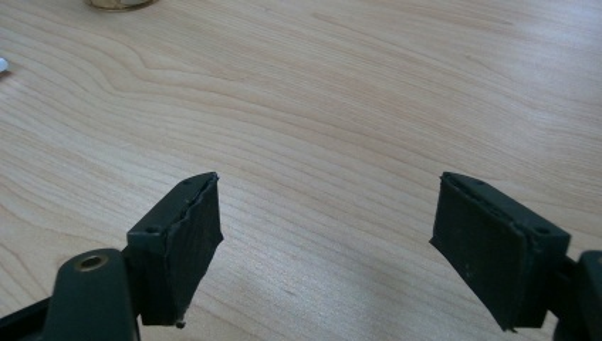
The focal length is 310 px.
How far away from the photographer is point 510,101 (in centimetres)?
18.8

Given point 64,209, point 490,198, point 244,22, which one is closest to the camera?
point 490,198

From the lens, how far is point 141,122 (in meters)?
0.176

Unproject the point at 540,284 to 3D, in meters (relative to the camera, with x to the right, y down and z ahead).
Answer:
(0.050, 0.024, 0.064)

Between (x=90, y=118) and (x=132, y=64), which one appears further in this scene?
(x=132, y=64)

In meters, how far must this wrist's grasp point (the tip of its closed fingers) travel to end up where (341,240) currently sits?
0.038

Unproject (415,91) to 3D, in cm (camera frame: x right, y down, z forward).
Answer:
(7.2, -4.9, 19.2)

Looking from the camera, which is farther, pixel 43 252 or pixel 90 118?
pixel 90 118

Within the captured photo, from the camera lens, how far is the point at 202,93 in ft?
0.622

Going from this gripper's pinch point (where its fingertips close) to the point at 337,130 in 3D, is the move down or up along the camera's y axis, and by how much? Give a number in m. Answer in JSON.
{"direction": "up", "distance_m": 0.029}

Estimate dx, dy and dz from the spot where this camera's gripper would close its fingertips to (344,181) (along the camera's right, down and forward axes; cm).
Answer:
(1.3, -0.1, 4.4)

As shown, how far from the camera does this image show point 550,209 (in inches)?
5.83

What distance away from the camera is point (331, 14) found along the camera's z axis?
0.781ft

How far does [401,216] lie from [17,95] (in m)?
0.234

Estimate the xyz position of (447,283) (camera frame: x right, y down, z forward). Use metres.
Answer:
(0.062, 0.048, 0.129)

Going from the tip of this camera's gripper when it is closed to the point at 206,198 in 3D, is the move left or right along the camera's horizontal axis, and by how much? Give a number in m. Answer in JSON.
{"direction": "left", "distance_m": 0.034}

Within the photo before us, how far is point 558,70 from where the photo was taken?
20.5 centimetres

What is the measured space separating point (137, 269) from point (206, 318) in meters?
0.069

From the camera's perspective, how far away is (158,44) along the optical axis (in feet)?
0.708

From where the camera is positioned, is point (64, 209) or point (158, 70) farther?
point (158, 70)

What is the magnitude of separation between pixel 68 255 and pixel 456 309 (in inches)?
6.52

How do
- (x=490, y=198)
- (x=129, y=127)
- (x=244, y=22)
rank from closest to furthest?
1. (x=490, y=198)
2. (x=129, y=127)
3. (x=244, y=22)

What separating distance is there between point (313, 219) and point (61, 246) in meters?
0.113

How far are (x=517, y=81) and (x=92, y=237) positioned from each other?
0.257 metres

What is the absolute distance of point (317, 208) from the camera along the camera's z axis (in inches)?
5.81

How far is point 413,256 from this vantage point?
13.5 centimetres

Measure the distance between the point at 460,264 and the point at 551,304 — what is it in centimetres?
2.2
